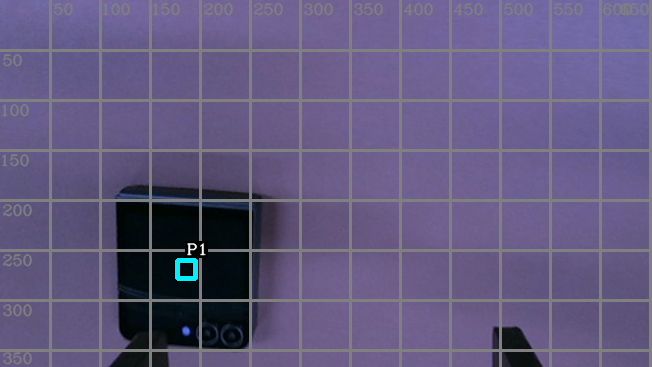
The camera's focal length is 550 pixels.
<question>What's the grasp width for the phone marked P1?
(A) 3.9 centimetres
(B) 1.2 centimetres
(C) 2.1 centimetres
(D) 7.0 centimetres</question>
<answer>D</answer>
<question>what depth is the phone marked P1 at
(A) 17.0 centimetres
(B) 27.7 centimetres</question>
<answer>B</answer>
